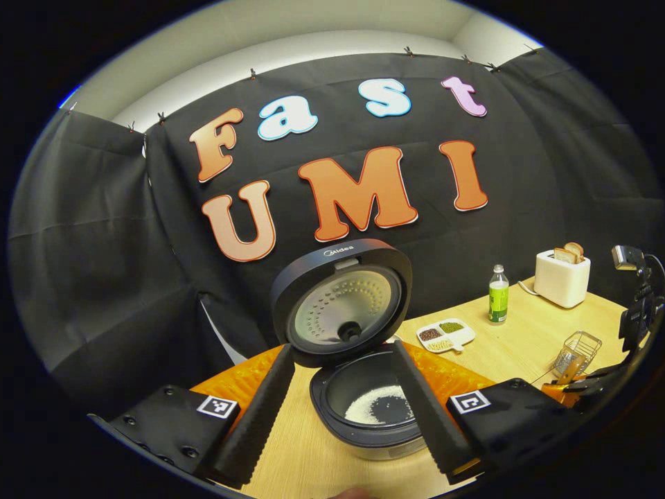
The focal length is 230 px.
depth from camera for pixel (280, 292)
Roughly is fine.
0.26 meters.
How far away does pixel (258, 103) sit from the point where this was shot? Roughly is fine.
0.67 meters.
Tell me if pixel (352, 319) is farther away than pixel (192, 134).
No.
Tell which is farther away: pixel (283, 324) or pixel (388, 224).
Pixel (388, 224).
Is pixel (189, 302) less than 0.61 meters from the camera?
No.
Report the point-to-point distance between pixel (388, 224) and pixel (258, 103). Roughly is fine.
0.74 meters.
